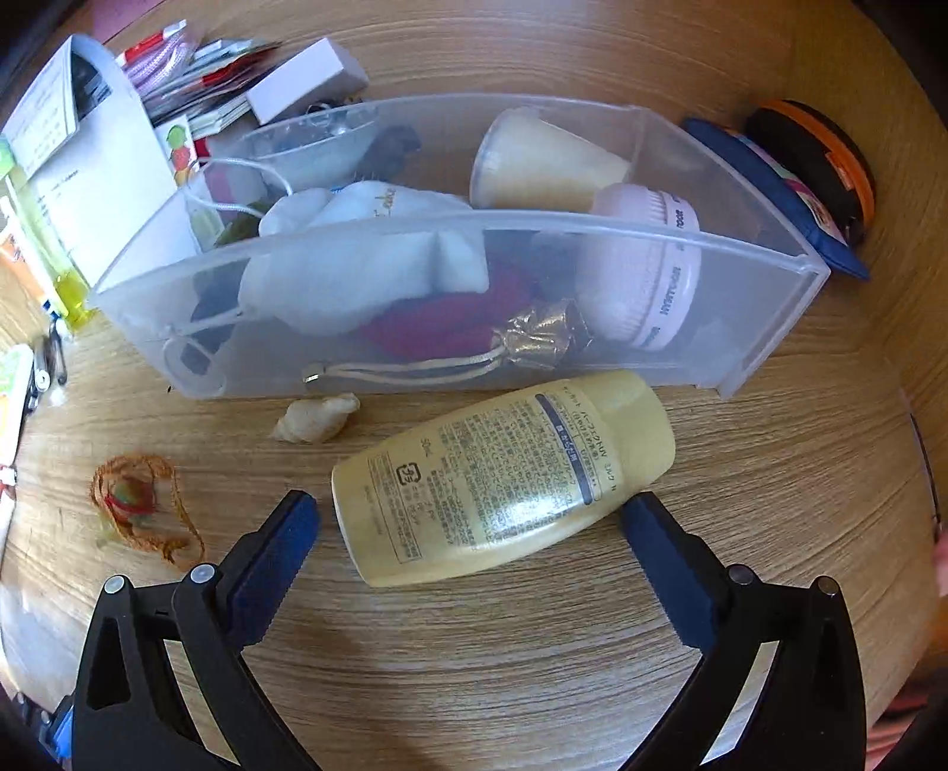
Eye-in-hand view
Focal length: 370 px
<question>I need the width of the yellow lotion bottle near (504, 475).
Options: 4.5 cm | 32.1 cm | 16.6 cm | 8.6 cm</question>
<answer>4.5 cm</answer>
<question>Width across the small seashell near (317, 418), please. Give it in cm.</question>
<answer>1.5 cm.</answer>
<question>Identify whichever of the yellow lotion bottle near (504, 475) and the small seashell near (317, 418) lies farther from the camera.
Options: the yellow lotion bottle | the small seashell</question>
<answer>the small seashell</answer>
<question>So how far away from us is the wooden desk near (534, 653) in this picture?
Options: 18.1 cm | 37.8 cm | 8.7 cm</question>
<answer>8.7 cm</answer>
